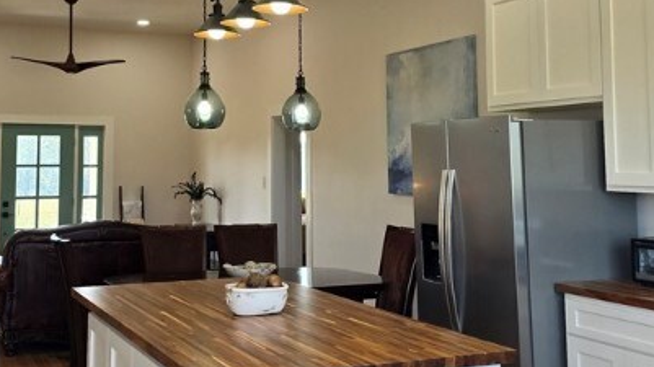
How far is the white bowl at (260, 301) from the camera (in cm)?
299.2
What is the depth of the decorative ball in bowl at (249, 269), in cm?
322.1
